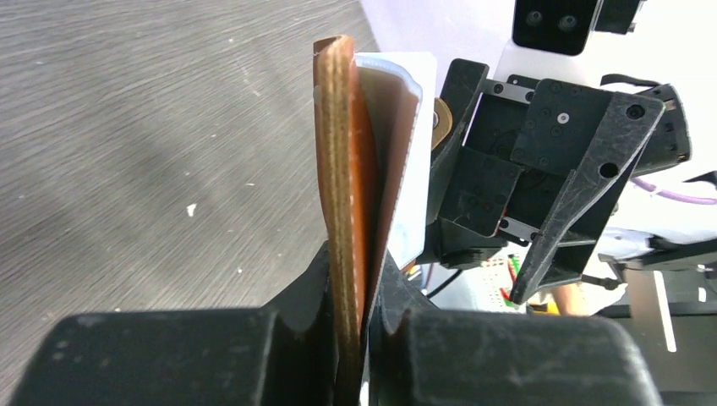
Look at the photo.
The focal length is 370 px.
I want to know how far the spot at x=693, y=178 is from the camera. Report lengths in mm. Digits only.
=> 400
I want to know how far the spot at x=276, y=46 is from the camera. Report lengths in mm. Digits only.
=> 398
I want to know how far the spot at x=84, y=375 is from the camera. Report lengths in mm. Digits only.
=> 30
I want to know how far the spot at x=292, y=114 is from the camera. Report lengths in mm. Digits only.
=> 398
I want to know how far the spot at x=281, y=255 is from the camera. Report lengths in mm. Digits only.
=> 342
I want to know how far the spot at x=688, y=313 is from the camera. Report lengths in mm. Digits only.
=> 3803
